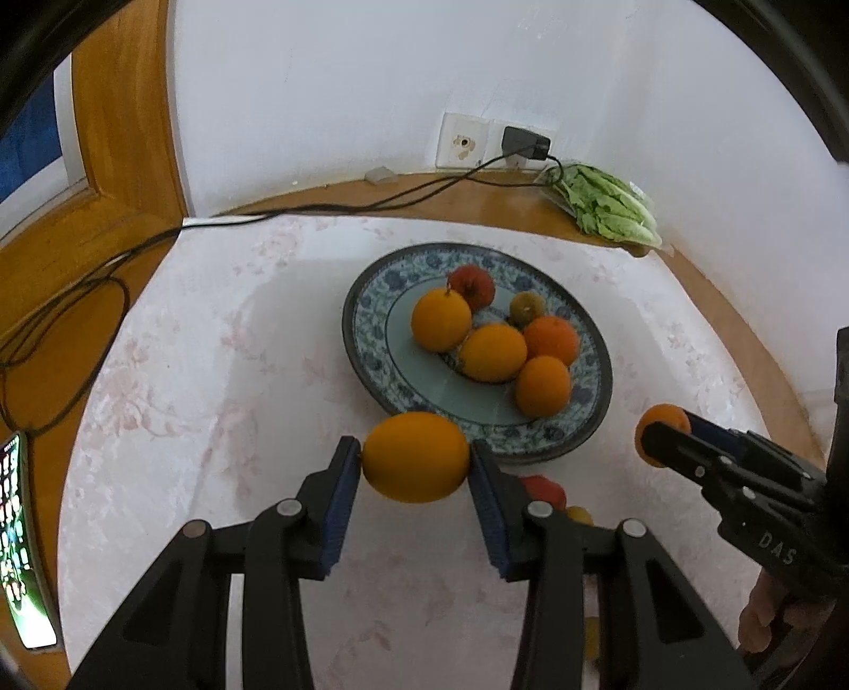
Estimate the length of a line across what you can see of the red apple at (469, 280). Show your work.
True size ≈ 3.0 cm
Edges: (458, 268), (490, 304)
Size in pixels = √((490 − 458)² + (304 − 268)²) = 48 px
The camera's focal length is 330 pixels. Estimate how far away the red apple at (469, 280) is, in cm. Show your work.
Depth = focal length × true size ÷ size in pixels = 330 × 3.0 ÷ 48 = 20.6 cm
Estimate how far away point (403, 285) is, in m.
0.218
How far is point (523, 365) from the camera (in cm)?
16.9
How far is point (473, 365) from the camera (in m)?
0.168
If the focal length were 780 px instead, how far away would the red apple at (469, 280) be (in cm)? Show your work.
Depth = focal length × true size ÷ size in pixels = 780 × 3.0 ÷ 48 = 48.8 cm
